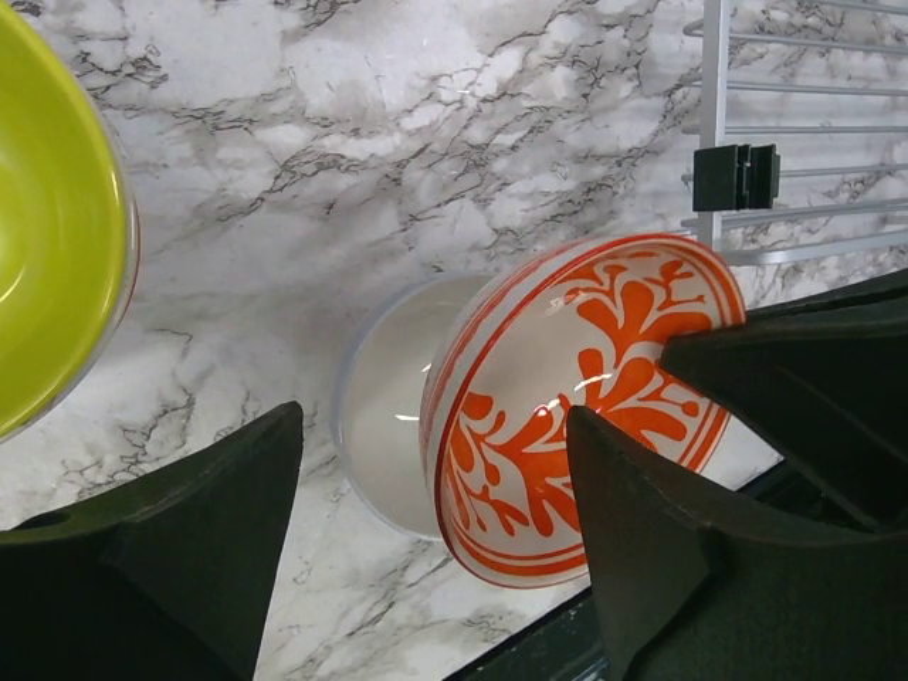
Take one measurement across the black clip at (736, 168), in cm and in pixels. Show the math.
Real size ≈ 3.0 cm
Edges: (736, 145), (736, 210)
Size in pixels = 210 − 145 = 65 px
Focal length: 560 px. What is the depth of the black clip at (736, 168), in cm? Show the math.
Distance from the camera = focal length × real size ÷ size in pixels = 560 × 3.0 ÷ 65 = 25.8 cm
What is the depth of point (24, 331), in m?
0.14
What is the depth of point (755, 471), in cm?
44.9
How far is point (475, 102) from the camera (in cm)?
27.7
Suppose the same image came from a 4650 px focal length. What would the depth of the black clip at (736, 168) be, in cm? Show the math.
Distance from the camera = focal length × real size ÷ size in pixels = 4650 × 3.0 ÷ 65 = 214.6 cm
